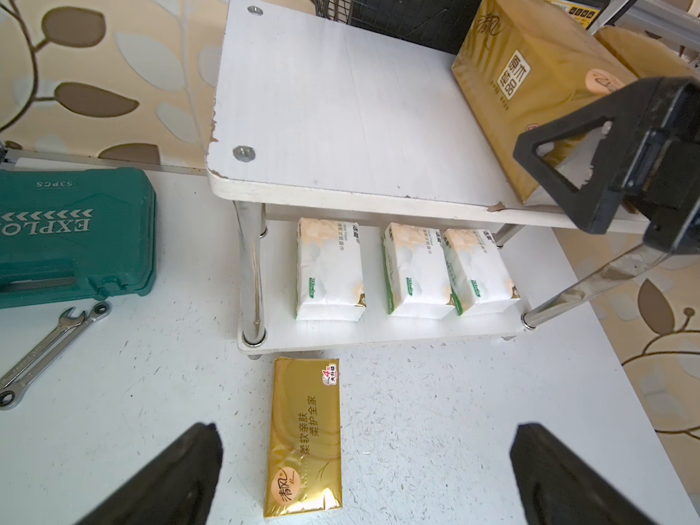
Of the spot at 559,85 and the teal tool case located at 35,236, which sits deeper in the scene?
I think the teal tool case located at 35,236.
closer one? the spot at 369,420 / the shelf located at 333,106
That would be the shelf located at 333,106.
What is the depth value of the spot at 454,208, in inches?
The spot at 454,208 sits about 8.3 inches away.
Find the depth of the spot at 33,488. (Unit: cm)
Estimated at 34.6 centimetres.
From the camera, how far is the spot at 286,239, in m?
I'd estimate 0.497 metres.
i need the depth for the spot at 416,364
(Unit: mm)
514 millimetres from the camera.
